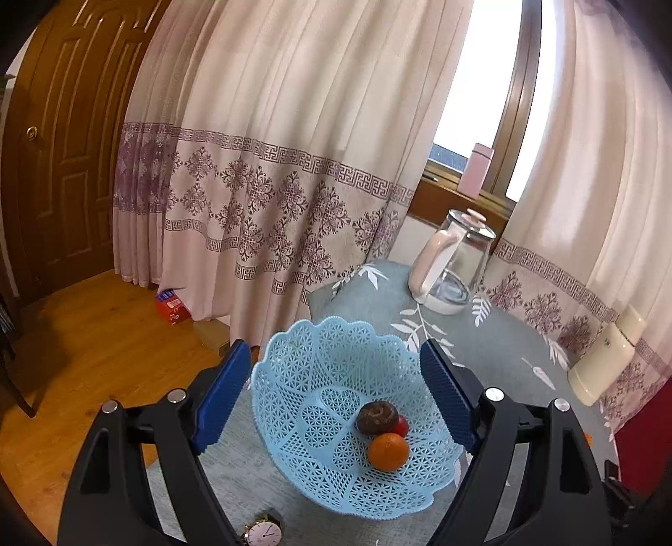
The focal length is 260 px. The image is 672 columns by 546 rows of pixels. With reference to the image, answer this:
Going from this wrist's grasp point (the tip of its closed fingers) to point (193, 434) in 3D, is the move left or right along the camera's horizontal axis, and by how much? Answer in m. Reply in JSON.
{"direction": "left", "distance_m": 0.042}

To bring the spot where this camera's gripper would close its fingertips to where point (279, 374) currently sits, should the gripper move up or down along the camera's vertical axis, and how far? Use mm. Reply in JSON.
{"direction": "down", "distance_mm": 59}

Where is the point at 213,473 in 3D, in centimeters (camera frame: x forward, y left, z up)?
(15.1, 10.1, -16.5)

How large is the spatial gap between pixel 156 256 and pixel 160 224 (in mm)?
184

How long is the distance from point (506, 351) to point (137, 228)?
153.4cm

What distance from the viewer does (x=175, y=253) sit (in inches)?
41.02

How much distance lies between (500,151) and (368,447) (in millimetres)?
860

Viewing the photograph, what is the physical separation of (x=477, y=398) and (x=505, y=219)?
0.685m

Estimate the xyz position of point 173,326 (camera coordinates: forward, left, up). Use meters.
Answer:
(1.087, 0.794, -0.253)

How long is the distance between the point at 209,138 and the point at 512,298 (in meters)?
1.213

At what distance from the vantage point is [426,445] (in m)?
0.214

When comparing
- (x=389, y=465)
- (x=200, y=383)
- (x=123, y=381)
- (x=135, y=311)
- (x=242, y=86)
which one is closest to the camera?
(x=200, y=383)

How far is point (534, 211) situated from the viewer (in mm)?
483

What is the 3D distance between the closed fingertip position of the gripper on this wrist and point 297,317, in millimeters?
795

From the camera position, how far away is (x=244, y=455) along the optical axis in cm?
17.7

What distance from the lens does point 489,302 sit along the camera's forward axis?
59.1 centimetres

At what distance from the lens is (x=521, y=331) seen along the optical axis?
1.669 feet

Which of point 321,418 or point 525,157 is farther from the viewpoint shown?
point 525,157

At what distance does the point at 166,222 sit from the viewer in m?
0.947

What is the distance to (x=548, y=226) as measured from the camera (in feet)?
1.648

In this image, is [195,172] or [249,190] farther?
[195,172]

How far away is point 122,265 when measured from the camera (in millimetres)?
1113

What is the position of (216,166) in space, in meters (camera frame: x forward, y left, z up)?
(0.859, 0.451, 0.419)

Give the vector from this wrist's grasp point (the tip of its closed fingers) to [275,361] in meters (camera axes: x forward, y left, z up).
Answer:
(0.094, 0.053, -0.045)

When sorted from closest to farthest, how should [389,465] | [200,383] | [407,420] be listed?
[200,383]
[389,465]
[407,420]

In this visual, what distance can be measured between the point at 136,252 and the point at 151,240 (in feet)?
0.385

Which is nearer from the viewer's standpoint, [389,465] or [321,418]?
[389,465]
